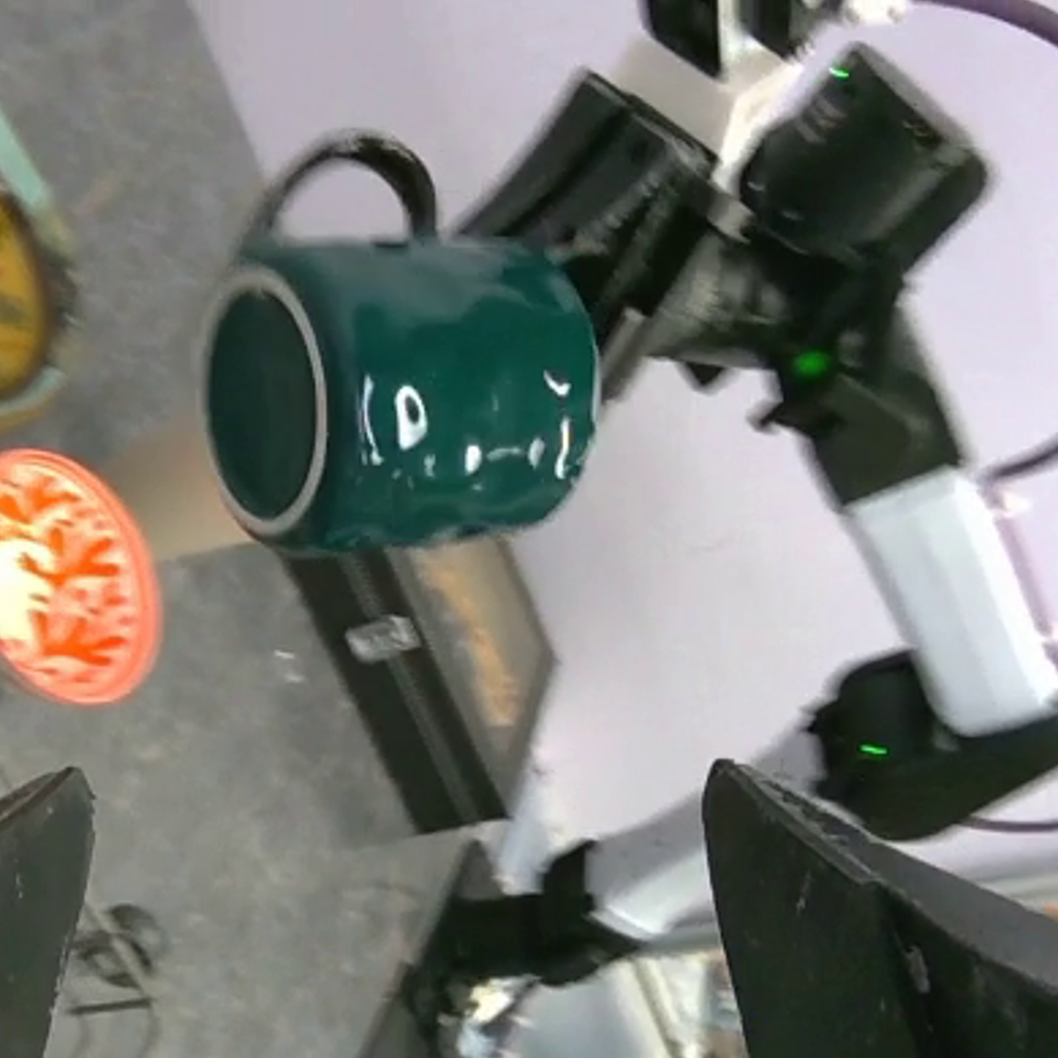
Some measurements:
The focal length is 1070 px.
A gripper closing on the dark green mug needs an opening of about 10.7 cm.
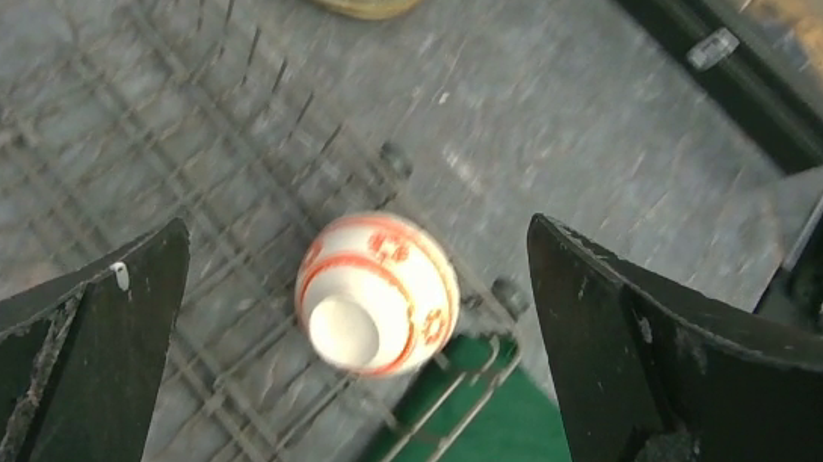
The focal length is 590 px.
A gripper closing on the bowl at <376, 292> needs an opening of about 10.4 cm.
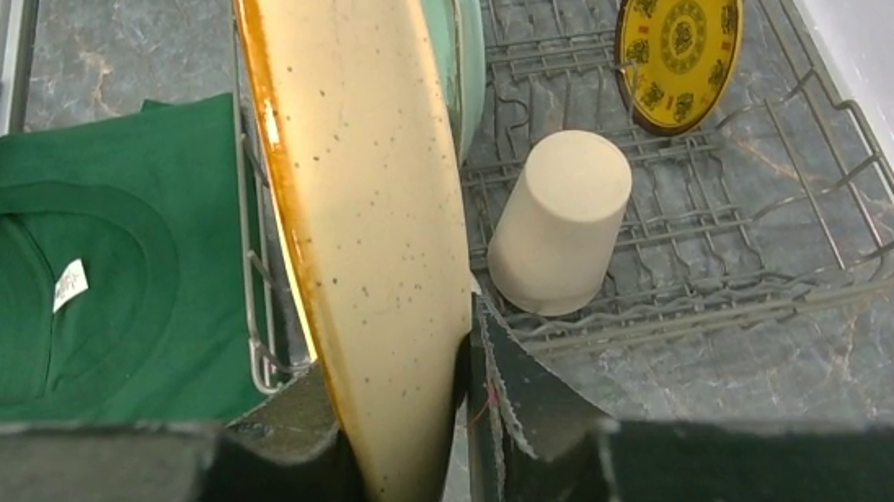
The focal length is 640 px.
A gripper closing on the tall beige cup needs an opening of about 6.9 cm.
